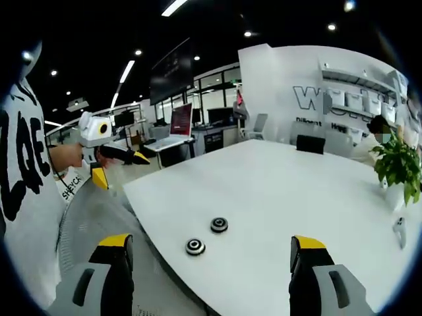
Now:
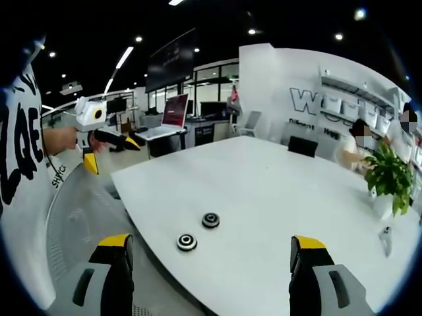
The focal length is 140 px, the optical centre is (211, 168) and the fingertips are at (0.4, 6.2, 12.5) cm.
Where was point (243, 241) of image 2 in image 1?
[251, 244]
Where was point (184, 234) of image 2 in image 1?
[192, 239]
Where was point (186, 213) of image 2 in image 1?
[195, 220]
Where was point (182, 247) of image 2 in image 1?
[191, 251]
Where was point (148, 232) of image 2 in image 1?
[159, 239]
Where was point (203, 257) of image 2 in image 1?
[211, 261]
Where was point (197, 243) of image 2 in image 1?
[205, 247]
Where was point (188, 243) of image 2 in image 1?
[196, 247]
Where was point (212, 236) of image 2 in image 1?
[220, 239]
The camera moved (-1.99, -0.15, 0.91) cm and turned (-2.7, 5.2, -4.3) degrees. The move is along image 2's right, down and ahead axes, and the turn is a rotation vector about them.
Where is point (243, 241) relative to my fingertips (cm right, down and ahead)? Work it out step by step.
In image 1: (251, 244)
Lens distortion: noticeable, but triangulation still works here
Corrected for the turn = (251, 244) rotated by (2.7, -5.2, 4.3) degrees = (232, 236)
Shift in x = 232 - 243 = -11 px
Pixels from centre = 232 - 211 = 21 px
Depth = (focal length * move right - pixels from centre * move ahead) / shift = (140 * (-1.99) - 21 * 0.91) / (-11) = (-278.6 - 19.11) / (-11) = -297.71 / (-11) = 27.1 cm
Right of the camera: about 7.0 cm
Down from the camera: about 16.2 cm
From the fingertips = (right, down, depth) - fingertips = (7.0, 16.2, 27.1) - (0.4, 6.2, 12.5) = (6.6, 10.0, 14.6) cm
Is that point where the fingertips would close? no
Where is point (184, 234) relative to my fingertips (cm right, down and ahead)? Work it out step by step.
In image 1: (192, 239)
Lens distortion: too large to triangulate
Depth: about 26.9 cm
Right of the camera: about -5.8 cm
Down from the camera: about 13.9 cm
From the fingertips = (right, down, depth) - fingertips = (-5.8, 13.9, 26.9) - (0.4, 6.2, 12.5) = (-6.2, 7.7, 14.4) cm
Is that point where the fingertips would close? no
